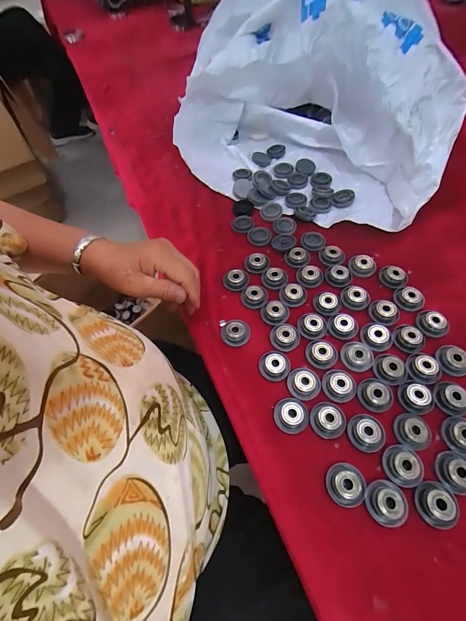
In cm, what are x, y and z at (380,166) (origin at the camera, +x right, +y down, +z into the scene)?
(22.8, -22.2, 46.1)

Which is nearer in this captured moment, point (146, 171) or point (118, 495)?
point (118, 495)

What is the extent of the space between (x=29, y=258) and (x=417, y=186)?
50.0cm

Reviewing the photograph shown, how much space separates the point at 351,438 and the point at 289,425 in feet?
0.193

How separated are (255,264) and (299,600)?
1.183 feet

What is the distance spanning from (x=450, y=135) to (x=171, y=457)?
19.71 inches

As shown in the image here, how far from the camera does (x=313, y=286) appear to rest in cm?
37.9

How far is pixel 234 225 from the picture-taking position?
17.45 inches

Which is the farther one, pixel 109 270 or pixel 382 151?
pixel 382 151

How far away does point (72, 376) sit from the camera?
0.209 m

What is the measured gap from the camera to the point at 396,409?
29.9cm

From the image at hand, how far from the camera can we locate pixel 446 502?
9.70 inches

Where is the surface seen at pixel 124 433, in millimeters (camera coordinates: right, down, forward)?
(-80, 90, 221)

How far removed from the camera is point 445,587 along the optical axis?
0.231m

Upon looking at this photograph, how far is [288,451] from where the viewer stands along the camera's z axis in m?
0.287

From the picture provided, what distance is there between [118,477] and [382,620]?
22.6 cm

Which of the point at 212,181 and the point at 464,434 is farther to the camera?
the point at 212,181

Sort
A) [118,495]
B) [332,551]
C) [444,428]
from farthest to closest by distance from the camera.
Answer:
[444,428]
[332,551]
[118,495]

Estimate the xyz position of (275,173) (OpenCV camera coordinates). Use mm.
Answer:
(71, -231, 503)

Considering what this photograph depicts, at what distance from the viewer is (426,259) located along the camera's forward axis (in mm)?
392

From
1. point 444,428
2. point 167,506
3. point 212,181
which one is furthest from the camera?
point 212,181

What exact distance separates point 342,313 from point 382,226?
5.78 inches

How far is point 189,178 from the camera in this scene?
1.691 feet
